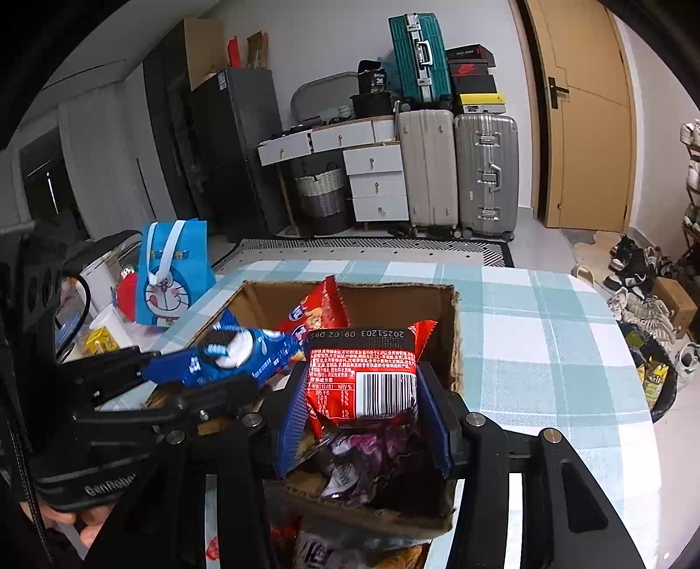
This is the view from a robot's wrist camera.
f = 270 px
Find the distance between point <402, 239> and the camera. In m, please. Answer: About 1.91 m from the camera.
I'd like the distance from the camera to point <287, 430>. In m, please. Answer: The camera is 0.08 m from point <287, 430>.
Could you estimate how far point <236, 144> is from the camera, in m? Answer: Estimated at 2.04 m.
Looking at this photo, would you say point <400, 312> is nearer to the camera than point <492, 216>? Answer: Yes
